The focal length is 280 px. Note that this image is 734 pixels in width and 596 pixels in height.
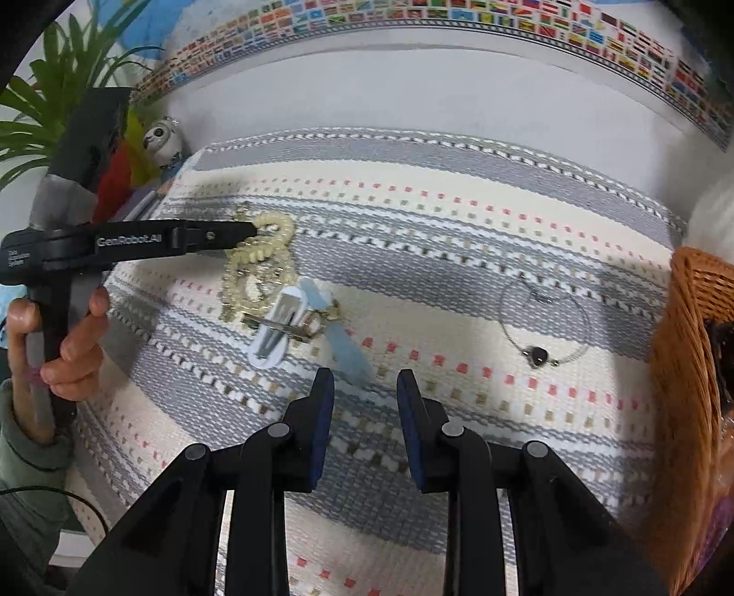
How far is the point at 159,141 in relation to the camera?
1.001ft

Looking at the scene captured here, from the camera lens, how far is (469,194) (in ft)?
0.634

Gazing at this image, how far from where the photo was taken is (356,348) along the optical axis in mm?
149

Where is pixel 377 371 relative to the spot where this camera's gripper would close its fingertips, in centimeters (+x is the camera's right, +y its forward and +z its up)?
(0.5, 1.1, 0.3)

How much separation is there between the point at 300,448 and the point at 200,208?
0.918 ft

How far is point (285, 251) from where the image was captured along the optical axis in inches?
7.55

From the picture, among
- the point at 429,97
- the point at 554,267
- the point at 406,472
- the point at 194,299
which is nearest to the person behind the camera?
the point at 406,472

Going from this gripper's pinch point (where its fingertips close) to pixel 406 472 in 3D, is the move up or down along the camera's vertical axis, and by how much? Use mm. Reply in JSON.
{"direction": "down", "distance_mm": 40}

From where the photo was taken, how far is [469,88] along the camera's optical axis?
186 millimetres

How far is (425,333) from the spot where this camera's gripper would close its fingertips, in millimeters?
42

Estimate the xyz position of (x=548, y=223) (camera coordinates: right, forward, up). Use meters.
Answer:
(0.135, 0.171, 0.060)

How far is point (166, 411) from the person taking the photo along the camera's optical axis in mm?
142

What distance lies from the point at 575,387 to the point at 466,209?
140mm

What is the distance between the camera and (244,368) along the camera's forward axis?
151 mm

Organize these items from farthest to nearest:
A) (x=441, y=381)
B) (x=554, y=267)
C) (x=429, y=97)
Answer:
1. (x=429, y=97)
2. (x=554, y=267)
3. (x=441, y=381)

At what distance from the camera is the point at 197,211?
25.1 cm

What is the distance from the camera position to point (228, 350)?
0.159 meters

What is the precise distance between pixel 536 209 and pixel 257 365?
219mm

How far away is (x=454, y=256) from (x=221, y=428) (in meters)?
0.174

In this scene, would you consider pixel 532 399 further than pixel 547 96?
No

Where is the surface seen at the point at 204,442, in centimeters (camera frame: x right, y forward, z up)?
(-9.2, 12.8, -7.9)

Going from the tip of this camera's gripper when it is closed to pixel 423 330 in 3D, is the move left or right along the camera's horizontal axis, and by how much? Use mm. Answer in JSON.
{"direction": "right", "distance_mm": 30}

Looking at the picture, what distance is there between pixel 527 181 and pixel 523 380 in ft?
0.541

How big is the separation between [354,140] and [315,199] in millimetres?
85

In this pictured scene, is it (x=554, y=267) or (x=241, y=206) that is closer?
(x=554, y=267)

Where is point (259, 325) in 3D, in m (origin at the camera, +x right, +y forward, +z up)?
(-0.065, 0.164, -0.012)

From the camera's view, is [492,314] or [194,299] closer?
[492,314]
